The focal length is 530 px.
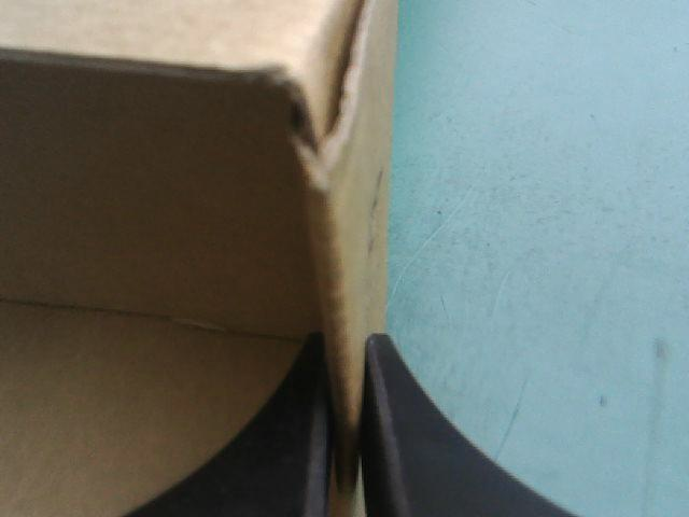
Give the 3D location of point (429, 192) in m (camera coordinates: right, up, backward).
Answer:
(0.048, 0.023, -0.298)

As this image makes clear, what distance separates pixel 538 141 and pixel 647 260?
9.0cm

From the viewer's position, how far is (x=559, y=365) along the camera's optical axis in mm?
239

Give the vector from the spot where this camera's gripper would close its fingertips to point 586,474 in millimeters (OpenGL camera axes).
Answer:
(96, -64, -92)

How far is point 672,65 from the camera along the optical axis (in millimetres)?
345

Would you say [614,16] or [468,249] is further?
[614,16]

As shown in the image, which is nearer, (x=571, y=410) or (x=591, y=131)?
(x=571, y=410)

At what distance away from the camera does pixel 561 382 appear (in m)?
0.235

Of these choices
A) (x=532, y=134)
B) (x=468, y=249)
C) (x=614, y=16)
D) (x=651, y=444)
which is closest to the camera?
(x=651, y=444)

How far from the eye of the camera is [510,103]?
0.333 m

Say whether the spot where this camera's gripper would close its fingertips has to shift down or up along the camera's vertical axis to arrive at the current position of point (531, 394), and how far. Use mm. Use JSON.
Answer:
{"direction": "down", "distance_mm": 38}

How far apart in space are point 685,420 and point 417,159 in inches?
7.08

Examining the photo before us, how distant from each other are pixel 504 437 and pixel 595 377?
0.165 feet

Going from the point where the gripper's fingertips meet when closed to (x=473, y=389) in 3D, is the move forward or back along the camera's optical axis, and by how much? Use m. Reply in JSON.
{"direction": "forward", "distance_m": 0.113}

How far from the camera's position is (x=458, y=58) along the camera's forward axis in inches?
14.16

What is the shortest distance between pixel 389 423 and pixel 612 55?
352mm

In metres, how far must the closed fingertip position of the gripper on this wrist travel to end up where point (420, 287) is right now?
0.147

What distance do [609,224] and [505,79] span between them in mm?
121

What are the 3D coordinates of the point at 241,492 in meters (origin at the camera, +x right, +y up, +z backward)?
(-0.012, -0.031, -0.063)

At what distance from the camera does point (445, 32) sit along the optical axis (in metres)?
0.375

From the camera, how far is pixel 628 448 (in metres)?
0.219

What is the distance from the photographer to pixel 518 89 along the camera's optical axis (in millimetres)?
340

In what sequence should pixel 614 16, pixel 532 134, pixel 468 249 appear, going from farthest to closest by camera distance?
pixel 614 16 → pixel 532 134 → pixel 468 249

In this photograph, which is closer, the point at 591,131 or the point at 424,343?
the point at 424,343

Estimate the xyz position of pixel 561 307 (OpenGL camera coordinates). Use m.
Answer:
(0.104, -0.035, -0.255)

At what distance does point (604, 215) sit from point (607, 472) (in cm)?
12.9

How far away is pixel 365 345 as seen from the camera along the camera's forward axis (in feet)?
0.359
